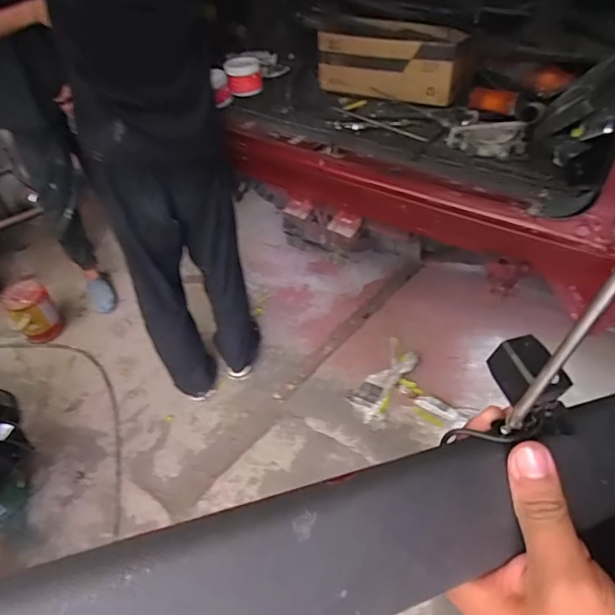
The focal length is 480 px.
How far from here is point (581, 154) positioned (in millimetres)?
950

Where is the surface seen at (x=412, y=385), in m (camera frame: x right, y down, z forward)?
(0.343, 0.254, 1.560)

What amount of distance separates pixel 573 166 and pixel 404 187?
0.33 m

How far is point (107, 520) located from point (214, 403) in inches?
17.46

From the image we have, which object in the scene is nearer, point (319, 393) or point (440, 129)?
point (440, 129)

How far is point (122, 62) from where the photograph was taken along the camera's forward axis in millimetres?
940

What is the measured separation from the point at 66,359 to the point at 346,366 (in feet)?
3.31

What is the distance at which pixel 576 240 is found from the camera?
2.991 feet

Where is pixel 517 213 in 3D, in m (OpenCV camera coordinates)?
(0.413, -0.186, 0.945)

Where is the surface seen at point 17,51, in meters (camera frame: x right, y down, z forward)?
(-0.782, -0.692, 1.296)

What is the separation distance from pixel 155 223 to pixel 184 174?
156mm

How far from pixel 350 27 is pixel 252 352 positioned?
1018 millimetres

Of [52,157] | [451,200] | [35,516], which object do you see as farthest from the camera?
[52,157]

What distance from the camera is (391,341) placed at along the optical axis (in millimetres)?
1699

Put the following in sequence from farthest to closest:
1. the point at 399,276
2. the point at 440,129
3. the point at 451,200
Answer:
the point at 399,276 → the point at 440,129 → the point at 451,200

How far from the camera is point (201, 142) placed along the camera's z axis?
3.745ft

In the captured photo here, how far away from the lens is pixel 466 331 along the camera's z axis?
171.8 centimetres

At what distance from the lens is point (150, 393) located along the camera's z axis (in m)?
1.64

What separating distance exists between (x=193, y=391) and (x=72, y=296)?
844 millimetres

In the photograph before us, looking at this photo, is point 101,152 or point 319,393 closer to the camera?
point 101,152

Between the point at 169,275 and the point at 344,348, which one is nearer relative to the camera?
the point at 169,275

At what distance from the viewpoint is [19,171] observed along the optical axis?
1805mm

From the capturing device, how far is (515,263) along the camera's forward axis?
3.319 feet
